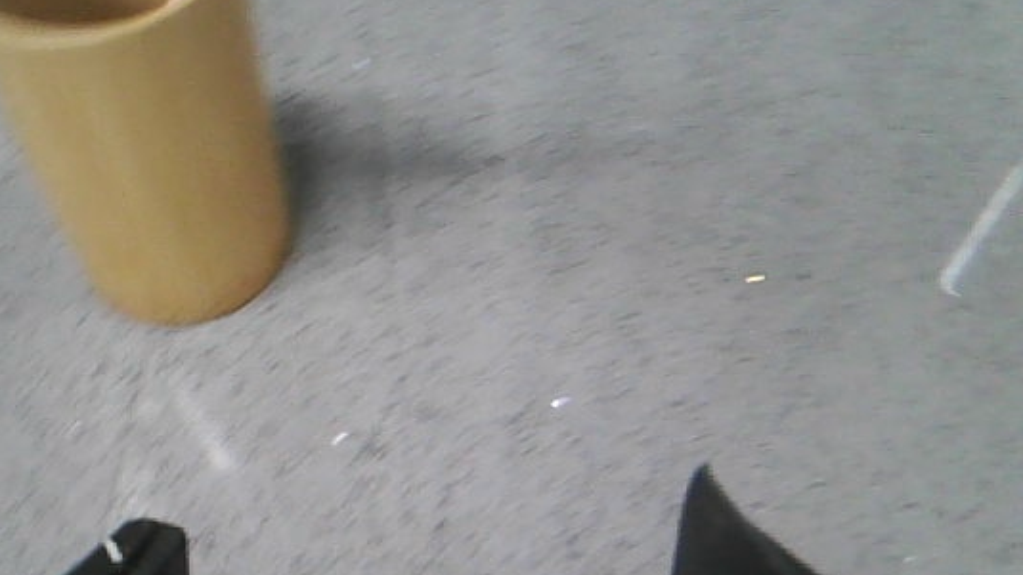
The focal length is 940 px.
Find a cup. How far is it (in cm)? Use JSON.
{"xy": [130, 90], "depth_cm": 25.3}
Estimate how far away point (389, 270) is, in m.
0.358
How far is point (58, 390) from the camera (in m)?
0.335
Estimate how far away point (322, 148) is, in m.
0.393
